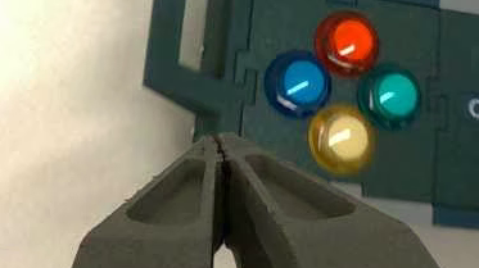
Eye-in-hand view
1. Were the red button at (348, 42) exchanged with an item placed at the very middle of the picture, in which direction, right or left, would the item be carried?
Right
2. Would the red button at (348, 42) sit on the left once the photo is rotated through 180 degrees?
Yes
